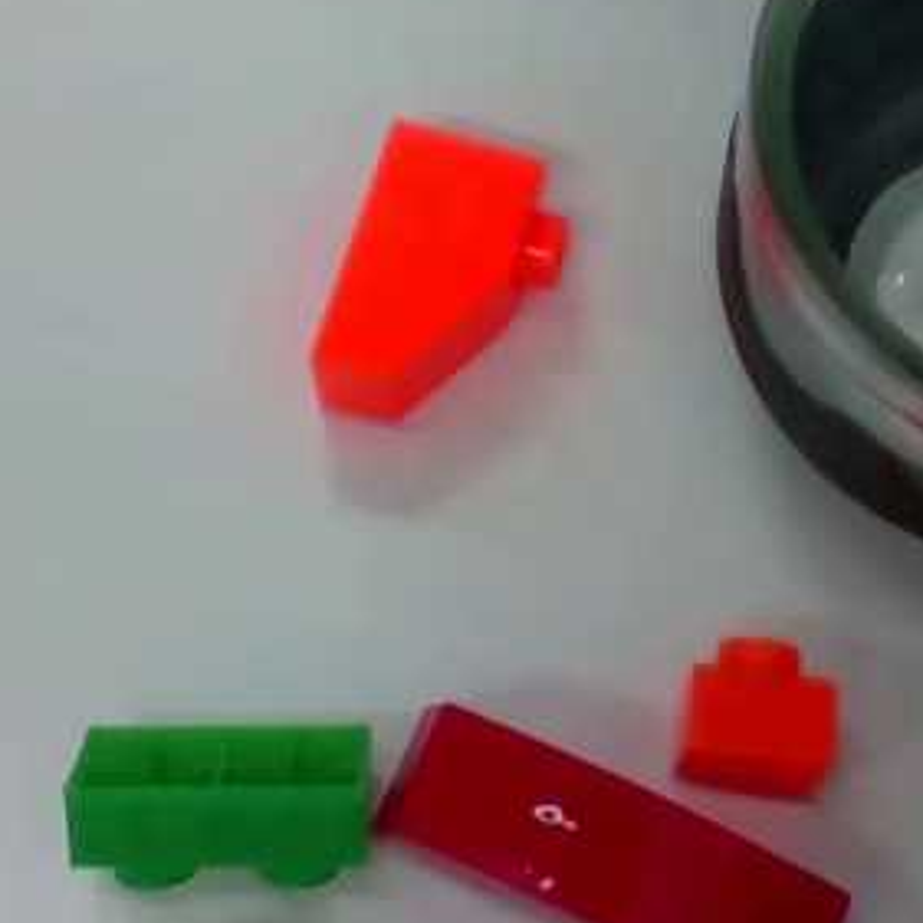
Q: If the picture were rotated 90 degrees to the left, would the green block located at 165,803 sit above or below the dark red bar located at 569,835?
A: below
Q: Measured horizontally, which is nearer the right border of the photo: the dark red bar or the green block located at 165,803?
A: the dark red bar
